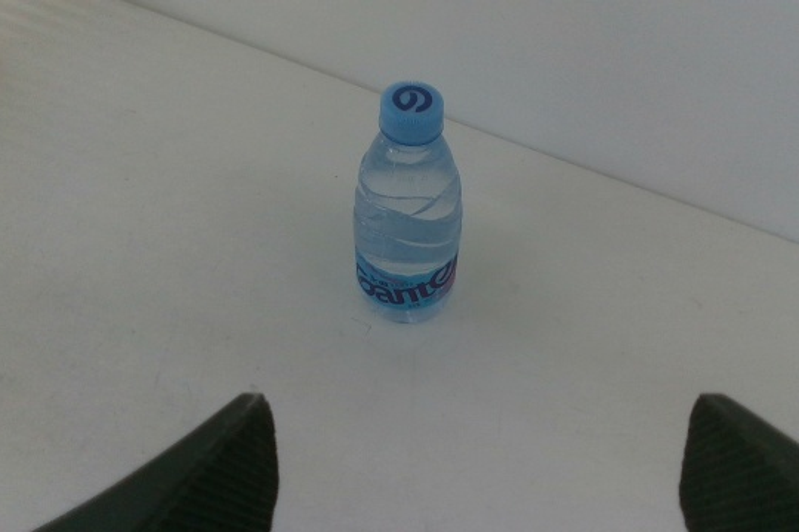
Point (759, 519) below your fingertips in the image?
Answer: Yes.
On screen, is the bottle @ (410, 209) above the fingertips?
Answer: Yes.
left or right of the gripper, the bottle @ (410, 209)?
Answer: Left, I think.
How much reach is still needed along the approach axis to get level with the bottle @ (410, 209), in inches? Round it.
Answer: Roughly 10 in.
